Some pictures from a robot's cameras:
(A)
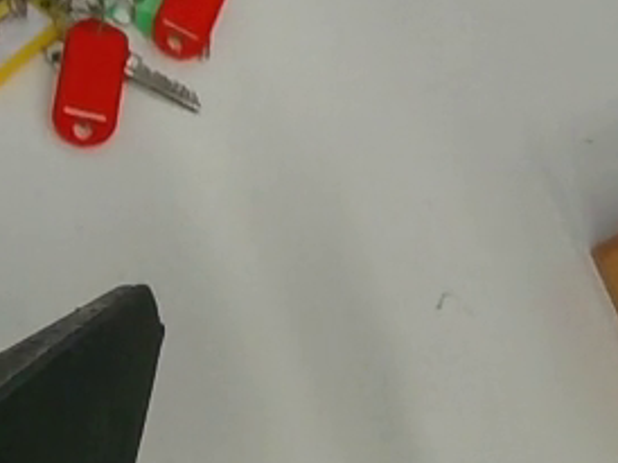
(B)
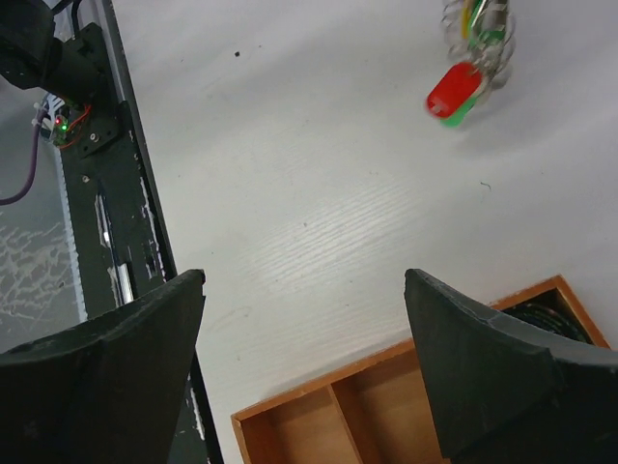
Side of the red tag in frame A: left.
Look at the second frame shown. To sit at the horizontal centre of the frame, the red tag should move left.
